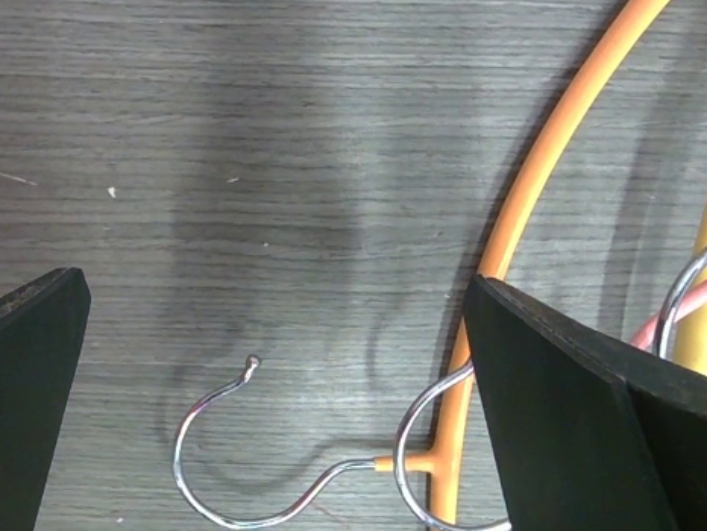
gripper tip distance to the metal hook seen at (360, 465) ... 0.082m.
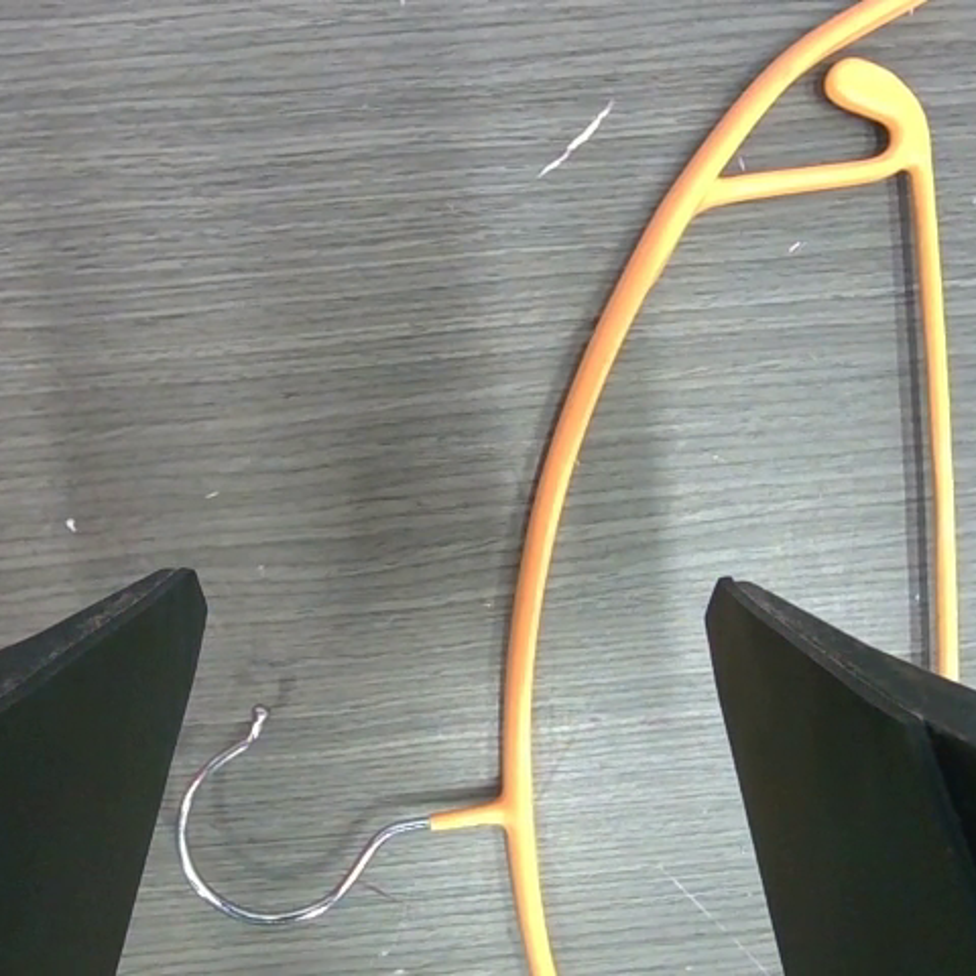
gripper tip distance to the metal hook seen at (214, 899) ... 0.118m.
